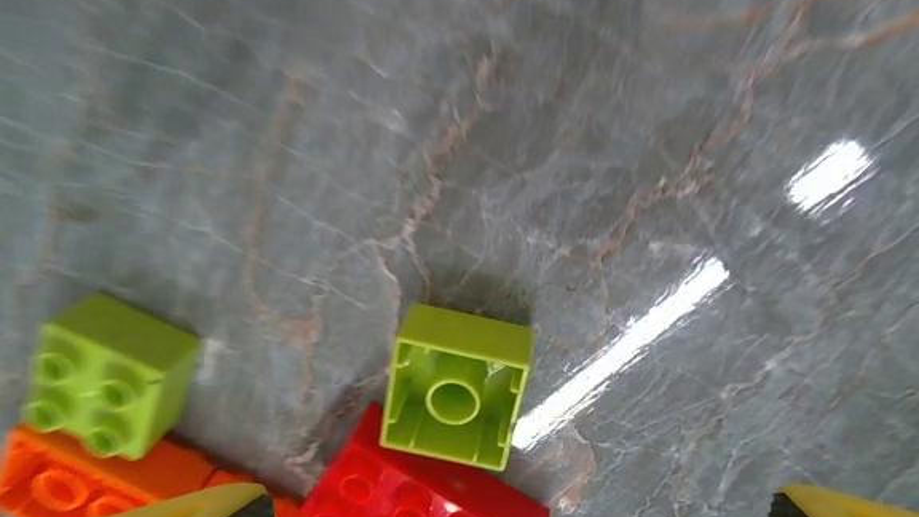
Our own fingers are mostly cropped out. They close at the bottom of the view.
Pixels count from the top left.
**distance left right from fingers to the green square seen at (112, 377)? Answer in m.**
left by 0.103 m

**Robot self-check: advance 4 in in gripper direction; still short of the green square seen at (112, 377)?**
no

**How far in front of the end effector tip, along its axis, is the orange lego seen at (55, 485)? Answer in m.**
0.060 m

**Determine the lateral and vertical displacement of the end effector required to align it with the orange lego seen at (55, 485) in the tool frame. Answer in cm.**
left by 12.8 cm, down by 5.4 cm

